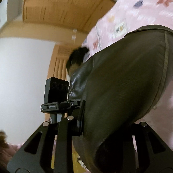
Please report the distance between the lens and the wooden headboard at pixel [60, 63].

1.296 m.

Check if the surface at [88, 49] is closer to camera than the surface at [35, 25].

Yes.

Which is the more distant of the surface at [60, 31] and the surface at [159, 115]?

The surface at [60, 31].

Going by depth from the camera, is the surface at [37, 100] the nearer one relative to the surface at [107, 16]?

No.

